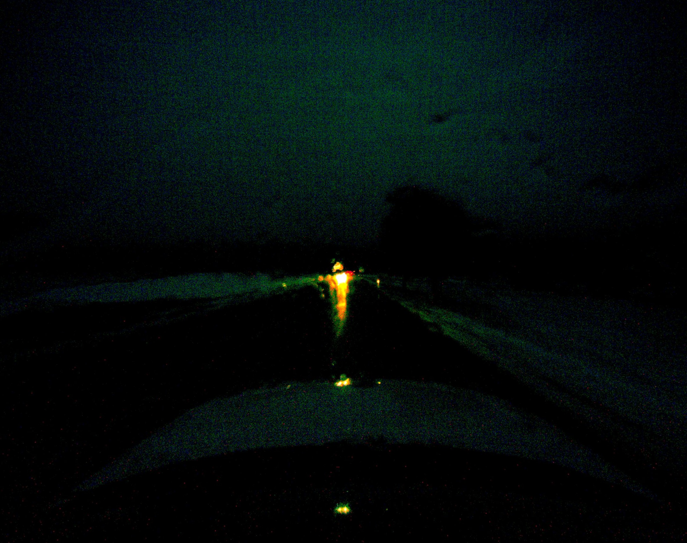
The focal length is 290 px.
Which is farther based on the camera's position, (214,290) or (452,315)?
(214,290)

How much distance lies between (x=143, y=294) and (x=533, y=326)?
20.7 meters

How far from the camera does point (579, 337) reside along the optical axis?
8.40 meters

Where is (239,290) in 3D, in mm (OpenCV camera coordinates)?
(-9652, 1726, 26767)

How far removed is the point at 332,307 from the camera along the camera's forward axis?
41.3 feet

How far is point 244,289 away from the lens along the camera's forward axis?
2837cm

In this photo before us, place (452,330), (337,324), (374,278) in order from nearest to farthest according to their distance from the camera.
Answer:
1. (452,330)
2. (337,324)
3. (374,278)

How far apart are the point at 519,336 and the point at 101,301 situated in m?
17.0

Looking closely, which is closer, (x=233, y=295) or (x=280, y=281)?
(x=233, y=295)

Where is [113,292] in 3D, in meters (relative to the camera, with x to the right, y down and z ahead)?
(-13.92, 1.27, 17.57)

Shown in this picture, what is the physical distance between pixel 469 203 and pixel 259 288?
73.4 feet

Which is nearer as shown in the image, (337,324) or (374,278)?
(337,324)

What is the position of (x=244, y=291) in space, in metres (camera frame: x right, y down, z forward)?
(-8.91, 1.82, 25.77)

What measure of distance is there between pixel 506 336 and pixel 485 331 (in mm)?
521

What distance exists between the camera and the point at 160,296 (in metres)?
16.8

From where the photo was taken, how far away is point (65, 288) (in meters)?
20.7

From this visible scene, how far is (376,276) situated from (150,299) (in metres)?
18.0

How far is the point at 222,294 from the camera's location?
22583 mm

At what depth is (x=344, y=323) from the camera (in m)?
8.48

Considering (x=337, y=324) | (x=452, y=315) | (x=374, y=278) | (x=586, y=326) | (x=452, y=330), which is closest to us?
(x=452, y=330)

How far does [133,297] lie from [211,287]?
10.6 meters

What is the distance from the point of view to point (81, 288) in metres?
22.5

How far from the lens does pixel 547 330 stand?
971 cm
